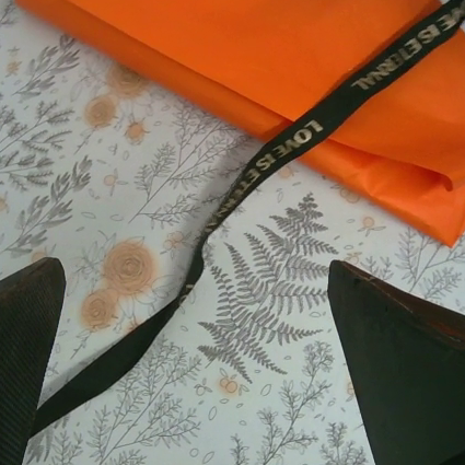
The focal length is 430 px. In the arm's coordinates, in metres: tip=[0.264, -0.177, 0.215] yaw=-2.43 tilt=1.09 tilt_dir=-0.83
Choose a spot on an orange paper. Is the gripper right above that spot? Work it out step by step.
Orange paper: at (252, 33)
Where the gripper would land: (214, 292)
Gap right in the picture ≈ 0.034 m
Gap up in the picture ≈ 0.198 m
Picture right, in the arm's axes = (cos(yaw), sin(yaw)) = (cos(-2.43), sin(-2.43)) = (-0.757, -0.653)
Picture up, in the arm's axes = (-sin(yaw), cos(yaw)) = (0.653, -0.757)
Move = gap right × picture right + gap up × picture up = 0.034 × (-0.757, -0.653) + 0.198 × (0.653, -0.757) = (0.104, -0.172) m
New position = tip + move = (0.264, -0.177) + (0.104, -0.172) = (0.368, -0.349) m
Length of the move = √(0.104² + (-0.172)²) = 0.201 m
Lined up (within 0.02 m)? 0.201 ≥ 0.02, so no
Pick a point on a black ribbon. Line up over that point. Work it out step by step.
Black ribbon: at (315, 126)
Where the gripper would land: (214, 292)
Gap right in the picture ≈ 0.078 m
Gap up in the picture ≈ 0.119 m
Picture right, in the arm's axes = (cos(yaw), sin(yaw)) = (cos(-2.43), sin(-2.43)) = (-0.757, -0.653)
Picture up, in the arm's axes = (-sin(yaw), cos(yaw)) = (0.653, -0.757)
Move = gap right × picture right + gap up × picture up = 0.078 × (-0.757, -0.653) + 0.119 × (0.653, -0.757) = (0.019, -0.141) m
New position = tip + move = (0.264, -0.177) + (0.019, -0.141) = (0.283, -0.318) m
Length of the move = √(0.019² + (-0.141)²) = 0.142 m
Already lined up (within 0.02 m)? 0.142 ≥ 0.02, so no
